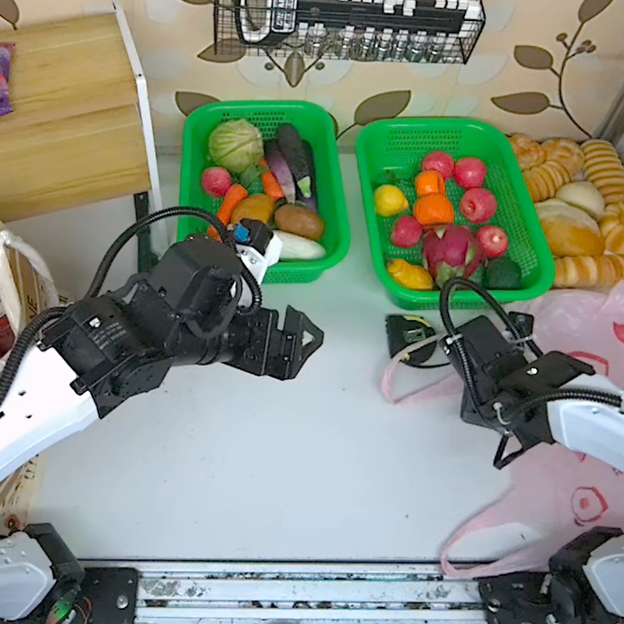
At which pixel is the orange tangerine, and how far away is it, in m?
(434, 209), 1.062 m
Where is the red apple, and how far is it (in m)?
(479, 207), 1.068 m
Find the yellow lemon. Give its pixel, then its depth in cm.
(389, 201), 109.1 cm
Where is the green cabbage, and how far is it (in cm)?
(236, 143), 111.7 cm
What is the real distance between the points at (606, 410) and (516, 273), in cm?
43.4
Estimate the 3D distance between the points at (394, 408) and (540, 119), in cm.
64.5
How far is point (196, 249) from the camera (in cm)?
52.8
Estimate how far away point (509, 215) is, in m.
1.059
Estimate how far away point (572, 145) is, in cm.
117.4
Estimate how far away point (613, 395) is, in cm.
55.7
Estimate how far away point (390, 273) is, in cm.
95.9
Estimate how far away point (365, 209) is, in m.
1.022
